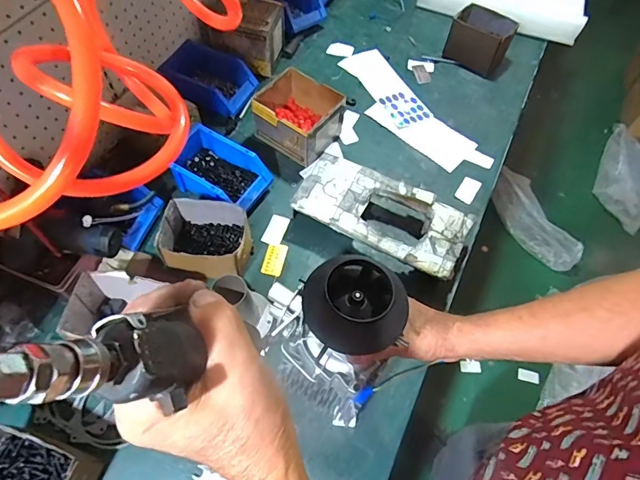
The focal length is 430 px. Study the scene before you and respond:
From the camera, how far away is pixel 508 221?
1.724m

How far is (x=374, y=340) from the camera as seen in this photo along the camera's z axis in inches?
16.91

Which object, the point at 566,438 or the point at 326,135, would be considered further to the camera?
the point at 326,135

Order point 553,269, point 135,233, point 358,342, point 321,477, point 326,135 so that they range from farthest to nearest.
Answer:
point 553,269 → point 326,135 → point 135,233 → point 321,477 → point 358,342

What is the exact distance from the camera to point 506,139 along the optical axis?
997mm

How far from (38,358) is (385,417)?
611 millimetres

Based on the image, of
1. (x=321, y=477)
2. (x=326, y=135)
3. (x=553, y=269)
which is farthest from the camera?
(x=553, y=269)

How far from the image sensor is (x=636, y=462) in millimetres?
222

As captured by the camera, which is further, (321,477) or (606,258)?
(606,258)

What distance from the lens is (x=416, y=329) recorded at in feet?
1.623

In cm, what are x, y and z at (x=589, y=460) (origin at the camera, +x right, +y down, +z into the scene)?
(15.9, 13.0, 25.7)

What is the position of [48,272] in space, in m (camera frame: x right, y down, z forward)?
(-0.476, 0.057, 0.762)

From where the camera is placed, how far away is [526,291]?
1.616 meters

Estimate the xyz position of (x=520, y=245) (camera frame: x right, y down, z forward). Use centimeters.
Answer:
(78.4, 2.0, 169.3)

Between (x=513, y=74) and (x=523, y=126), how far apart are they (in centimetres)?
109.6

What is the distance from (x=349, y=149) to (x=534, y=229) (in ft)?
3.489

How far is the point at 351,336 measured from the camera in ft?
1.407

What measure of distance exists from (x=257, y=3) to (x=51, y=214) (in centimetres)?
65.6

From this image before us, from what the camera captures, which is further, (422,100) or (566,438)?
(422,100)

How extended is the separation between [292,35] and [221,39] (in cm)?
20.0

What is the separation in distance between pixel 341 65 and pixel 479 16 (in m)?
0.360

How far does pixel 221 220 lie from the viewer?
0.804 meters

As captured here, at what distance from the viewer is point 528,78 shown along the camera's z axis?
112.5cm
